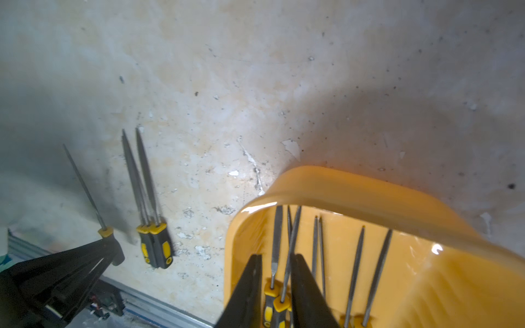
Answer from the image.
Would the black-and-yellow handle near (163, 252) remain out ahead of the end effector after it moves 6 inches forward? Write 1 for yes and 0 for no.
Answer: 0
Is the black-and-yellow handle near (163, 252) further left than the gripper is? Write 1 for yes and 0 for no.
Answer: 1
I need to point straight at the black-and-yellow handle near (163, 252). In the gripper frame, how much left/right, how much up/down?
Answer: left: 5.5 inches and down: 4.6 inches
